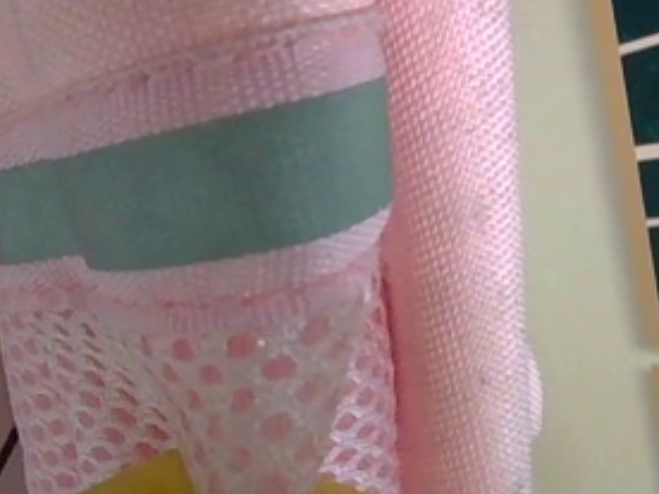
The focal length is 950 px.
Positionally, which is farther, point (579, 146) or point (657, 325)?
point (657, 325)

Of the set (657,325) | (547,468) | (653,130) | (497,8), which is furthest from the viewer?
(547,468)

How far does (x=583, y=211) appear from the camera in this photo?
0.578 m

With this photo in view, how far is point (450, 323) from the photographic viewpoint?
97 millimetres

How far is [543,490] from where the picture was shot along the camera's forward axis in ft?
2.769

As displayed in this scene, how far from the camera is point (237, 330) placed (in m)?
0.067

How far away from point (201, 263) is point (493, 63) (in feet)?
0.127

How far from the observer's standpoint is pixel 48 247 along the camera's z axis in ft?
0.255

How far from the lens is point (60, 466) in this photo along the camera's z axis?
97 mm

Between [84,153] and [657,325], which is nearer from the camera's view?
[84,153]

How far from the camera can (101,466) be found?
9.5 centimetres

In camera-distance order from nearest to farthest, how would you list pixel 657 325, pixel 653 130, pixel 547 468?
pixel 653 130
pixel 657 325
pixel 547 468

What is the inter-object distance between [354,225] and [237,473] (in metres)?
0.020

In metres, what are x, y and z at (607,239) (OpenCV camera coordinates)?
(0.164, -0.005, 0.591)

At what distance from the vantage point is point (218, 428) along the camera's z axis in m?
0.070

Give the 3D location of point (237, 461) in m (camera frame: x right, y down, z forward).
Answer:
(-0.007, 0.016, 0.071)

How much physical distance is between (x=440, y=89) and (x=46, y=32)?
0.123ft

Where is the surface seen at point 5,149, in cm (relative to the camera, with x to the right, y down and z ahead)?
(-2.6, -0.8, 7.4)

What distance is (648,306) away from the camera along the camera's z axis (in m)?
0.631

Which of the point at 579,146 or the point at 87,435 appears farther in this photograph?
the point at 579,146

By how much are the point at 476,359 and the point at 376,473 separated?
0.015 metres

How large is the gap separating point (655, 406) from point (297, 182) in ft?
2.279
